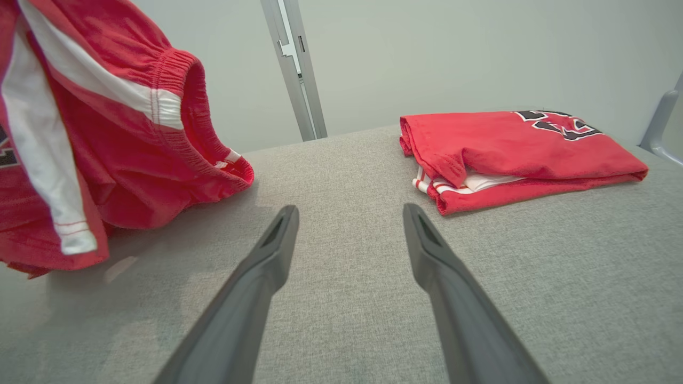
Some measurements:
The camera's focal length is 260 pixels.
- the depth at the garment at (123, 133)?
Options: 187 mm | 322 mm
- 187 mm
- Could you tell me how far apart point (598, 79) and the garment at (123, 133) really are?
Options: 584 mm | 323 mm | 1053 mm | 179 mm
- 1053 mm
- How far into the scene is point (598, 79), counting from the camera?
Options: 703 mm | 489 mm
- 703 mm
- I need the depth offset of point (134, 272) relative to point (74, 62), please.
Options: 228 mm | 108 mm | 481 mm | 51 mm
- 108 mm
- Need depth of point (224, 335) from the camera.
Options: 57 mm | 95 mm
- 57 mm
- Depth reading at point (269, 39)?
Options: 616 mm | 184 mm | 336 mm | 1128 mm
- 616 mm
- I want to know how far point (269, 39) is from point (192, 45).
Options: 183 mm | 707 mm | 360 mm
- 183 mm
- What's the range from the camera to point (405, 25)?
Options: 282 mm | 614 mm | 1337 mm
- 614 mm
